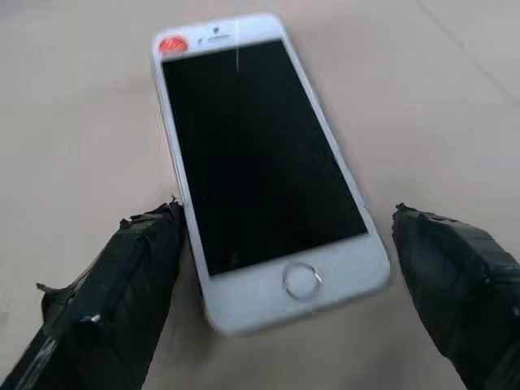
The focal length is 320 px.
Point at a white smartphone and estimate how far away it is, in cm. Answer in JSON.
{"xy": [288, 245], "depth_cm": 9.5}
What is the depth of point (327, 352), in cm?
8.8
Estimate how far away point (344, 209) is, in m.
0.10
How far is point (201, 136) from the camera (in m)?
0.11
